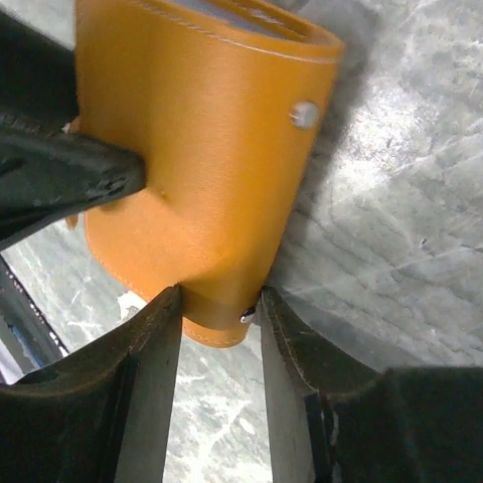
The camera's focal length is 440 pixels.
> does the gripper's pointing line pass within 4.6 cm of the orange card holder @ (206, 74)
Answer in JSON.
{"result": false}
> Where along the depth axis is the orange card holder, counting from the camera? (in centimetres) Roughly is fine. Answer in JSON.
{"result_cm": 10}
